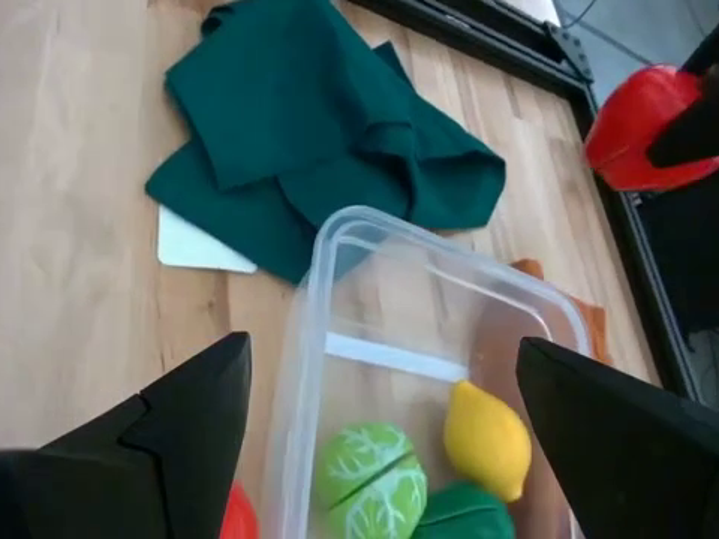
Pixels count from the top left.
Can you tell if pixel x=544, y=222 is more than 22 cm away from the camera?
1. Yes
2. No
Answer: 1
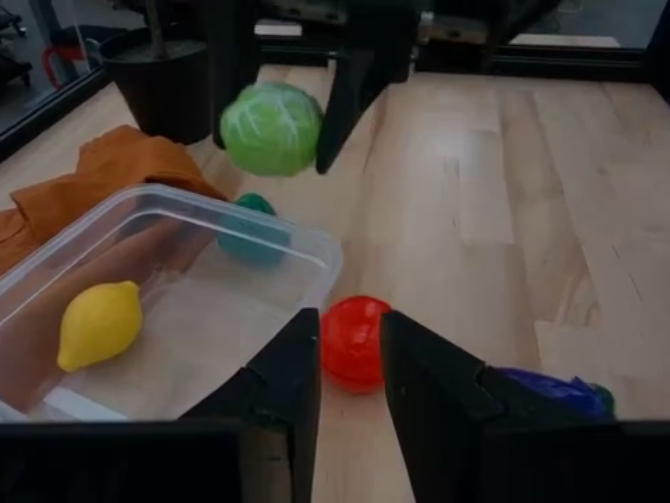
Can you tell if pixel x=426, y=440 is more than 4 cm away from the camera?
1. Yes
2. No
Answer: 1
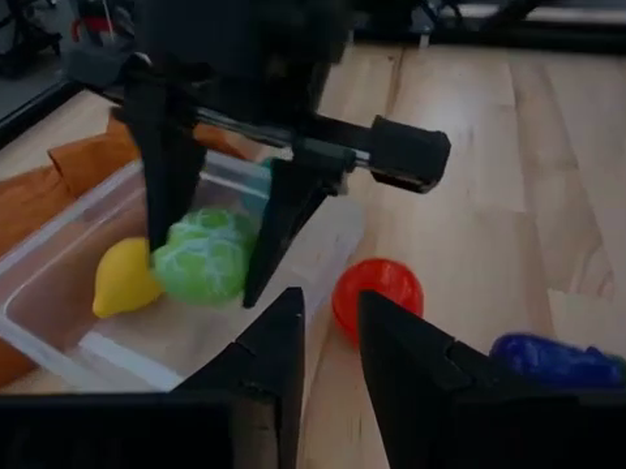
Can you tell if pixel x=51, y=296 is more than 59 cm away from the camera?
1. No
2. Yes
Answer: 1
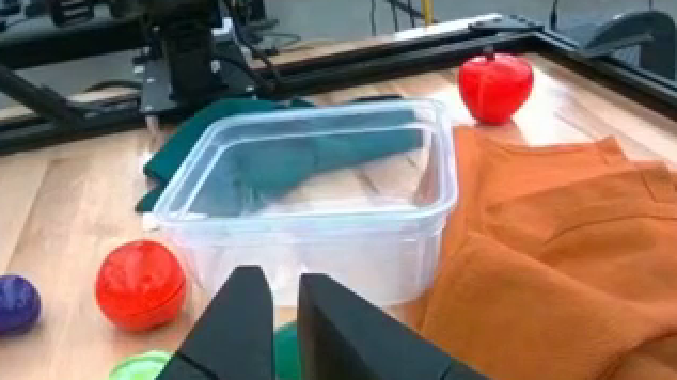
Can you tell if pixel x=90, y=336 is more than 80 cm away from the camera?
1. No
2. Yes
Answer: 1
